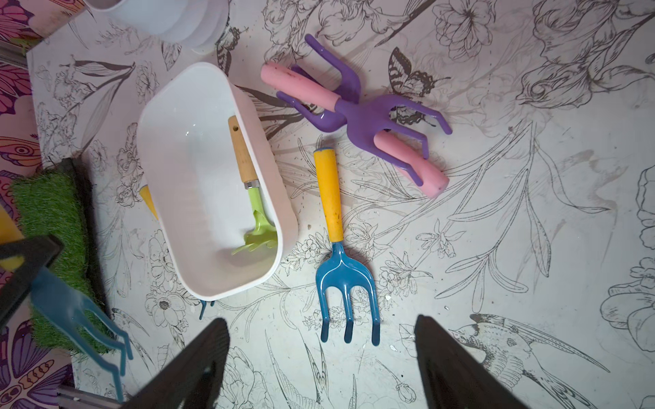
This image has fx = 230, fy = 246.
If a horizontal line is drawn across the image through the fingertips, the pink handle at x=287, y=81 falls above it.
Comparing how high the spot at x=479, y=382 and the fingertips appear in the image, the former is lower.
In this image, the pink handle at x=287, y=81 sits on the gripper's left.
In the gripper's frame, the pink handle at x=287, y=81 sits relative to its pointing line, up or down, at 8 centimeters up.
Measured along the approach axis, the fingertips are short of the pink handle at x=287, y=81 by 22 centimeters.
